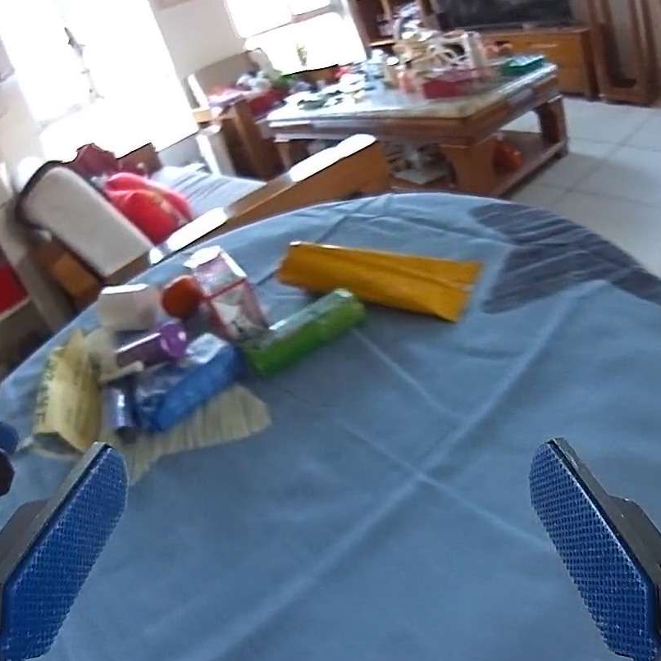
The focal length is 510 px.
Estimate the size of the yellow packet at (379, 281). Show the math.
Actual size ≈ 14.7 cm
Edges: (278, 269), (470, 292)
Size in the image = √((470 − 278)² + (292 − 269)²) = 193 px
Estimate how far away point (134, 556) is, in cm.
23.9
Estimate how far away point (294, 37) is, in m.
3.88
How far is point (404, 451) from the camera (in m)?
0.25
